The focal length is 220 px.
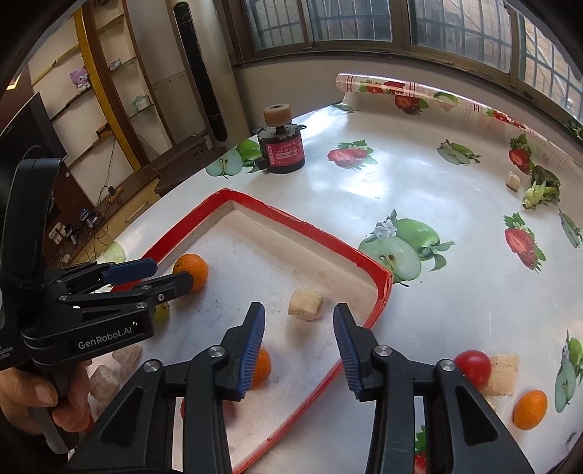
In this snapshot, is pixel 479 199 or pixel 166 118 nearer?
pixel 479 199

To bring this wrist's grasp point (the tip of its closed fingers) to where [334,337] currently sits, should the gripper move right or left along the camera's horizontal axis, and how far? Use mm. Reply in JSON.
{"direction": "right", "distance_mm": 26}

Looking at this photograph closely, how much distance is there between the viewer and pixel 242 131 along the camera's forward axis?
1751mm

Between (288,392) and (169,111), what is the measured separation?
2.148 m

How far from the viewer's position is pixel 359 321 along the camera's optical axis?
0.521ft

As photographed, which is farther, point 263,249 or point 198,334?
point 263,249

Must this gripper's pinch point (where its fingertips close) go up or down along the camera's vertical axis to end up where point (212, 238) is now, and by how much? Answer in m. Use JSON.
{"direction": "up", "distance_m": 0.050}

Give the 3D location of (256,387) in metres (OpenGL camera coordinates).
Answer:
(-0.029, -0.098, -0.138)

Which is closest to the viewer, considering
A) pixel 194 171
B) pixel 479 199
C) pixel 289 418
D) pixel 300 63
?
pixel 289 418

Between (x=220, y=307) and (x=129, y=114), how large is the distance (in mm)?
1975

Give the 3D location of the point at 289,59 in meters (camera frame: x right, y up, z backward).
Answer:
(-0.056, 1.318, -1.132)

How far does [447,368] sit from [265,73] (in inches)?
76.01

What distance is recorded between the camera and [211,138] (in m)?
1.669

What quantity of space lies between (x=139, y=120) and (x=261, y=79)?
105.9cm

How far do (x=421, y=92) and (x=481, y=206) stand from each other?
23.5cm

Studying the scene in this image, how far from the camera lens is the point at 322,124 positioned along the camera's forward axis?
38.3cm

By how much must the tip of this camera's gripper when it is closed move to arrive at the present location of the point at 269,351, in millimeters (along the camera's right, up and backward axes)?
(-21, -38, -25)

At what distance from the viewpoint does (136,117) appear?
121.6 centimetres

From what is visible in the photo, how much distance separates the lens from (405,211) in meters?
0.220

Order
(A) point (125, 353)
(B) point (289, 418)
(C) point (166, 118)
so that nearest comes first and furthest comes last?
1. (B) point (289, 418)
2. (A) point (125, 353)
3. (C) point (166, 118)

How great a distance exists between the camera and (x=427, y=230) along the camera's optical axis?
0.200 metres

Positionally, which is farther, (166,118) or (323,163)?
(166,118)

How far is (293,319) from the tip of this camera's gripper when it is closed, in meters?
0.042

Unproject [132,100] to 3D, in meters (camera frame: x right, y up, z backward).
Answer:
(-1.333, 1.215, -1.122)

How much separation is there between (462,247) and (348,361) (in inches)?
7.09

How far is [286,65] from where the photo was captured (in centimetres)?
118.1

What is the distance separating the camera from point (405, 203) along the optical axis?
0.746 feet
